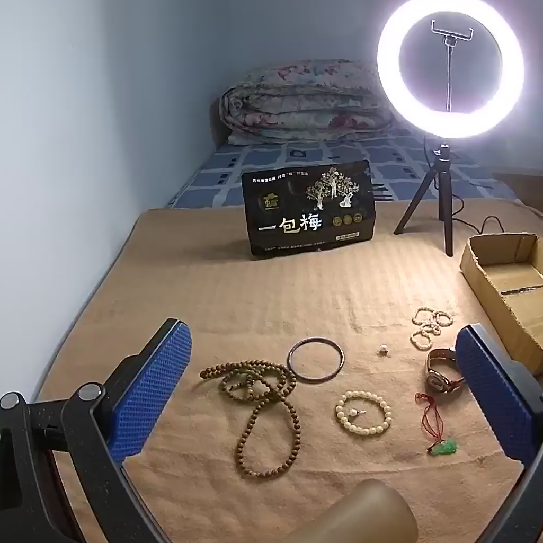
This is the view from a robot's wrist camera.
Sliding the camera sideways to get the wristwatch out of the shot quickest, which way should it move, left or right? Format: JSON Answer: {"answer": "left"}
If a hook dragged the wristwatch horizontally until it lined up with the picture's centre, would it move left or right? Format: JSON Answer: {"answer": "left"}
